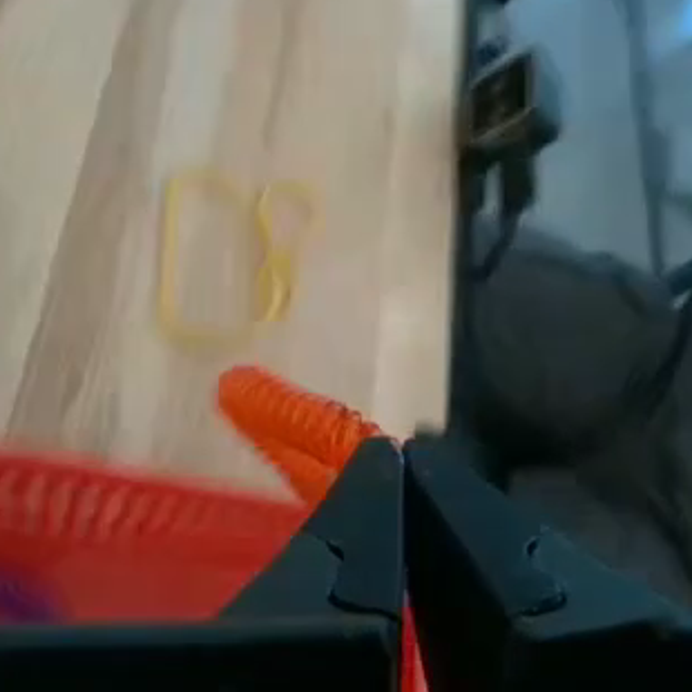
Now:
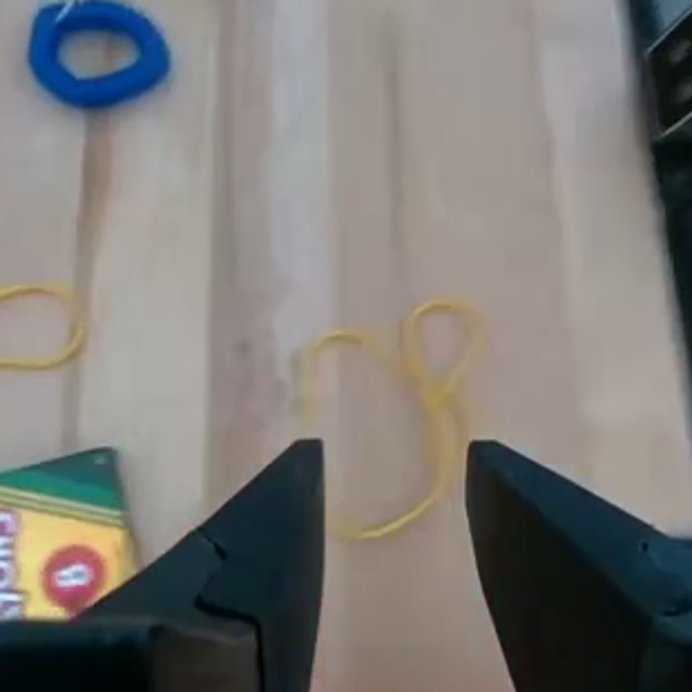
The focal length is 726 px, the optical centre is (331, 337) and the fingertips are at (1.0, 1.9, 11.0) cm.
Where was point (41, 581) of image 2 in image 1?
out of view
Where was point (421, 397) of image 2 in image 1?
[265, 251]
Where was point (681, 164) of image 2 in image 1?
[480, 170]
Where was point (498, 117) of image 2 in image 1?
[362, 79]
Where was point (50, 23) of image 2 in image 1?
out of view
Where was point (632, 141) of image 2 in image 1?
[447, 144]
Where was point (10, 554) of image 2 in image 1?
out of view
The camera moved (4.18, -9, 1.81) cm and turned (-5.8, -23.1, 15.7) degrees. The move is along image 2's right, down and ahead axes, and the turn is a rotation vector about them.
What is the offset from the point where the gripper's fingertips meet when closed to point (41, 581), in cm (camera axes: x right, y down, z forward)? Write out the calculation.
In image 1: out of view, so can't triangulate
Depth ≈ 20.6 cm
Right of the camera = (x − centre x) × depth / focal length = (41 − 331) × 20.6 / 726 = -8.2 cm
Down from the camera = (y − centre y) × depth / focal length = (581 − 337) × 20.6 / 726 = 6.9 cm
From the fingertips = (right, down, depth) − fingertips = (-8.2, 6.9, 20.6) − (1.0, 1.9, 11.0) = (-9.2, 5.0, 9.6) cm
Between the fingers? no
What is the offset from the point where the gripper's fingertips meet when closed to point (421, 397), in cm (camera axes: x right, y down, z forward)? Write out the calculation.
In image 1: (265, 251)
Lens distortion: small
With the camera's turn undone = (265, 251) rotated by (5.8, 23.1, -15.7) degrees = (530, 151)
Parallax in y = 151 − 397 = -246 px
Pixels from centre = 151 − 337 = -186 px
Depth = (focal length × move down − pixels from centre × move ahead) / parallax = (726 × (-9) − (-186) × 1.81) / (-246) = (-6534 − (-336.66)) / (-246) = -6197.34 / (-246) = 25.2 cm
Right of the camera = (x − centre x) × depth / focal length = (421 − 331) × 25.2 / 726 = 3.1 cm
Down from the camera = (y − centre y) × depth / focal length = (397 − 337) × 25.2 / 726 = 2.1 cm
From the fingertips = (right, down, depth) − fingertips = (3.1, 2.1, 25.2) − (1.0, 1.9, 11.0) = (2.1, 0.2, 14.2) cm
Between the fingers? no
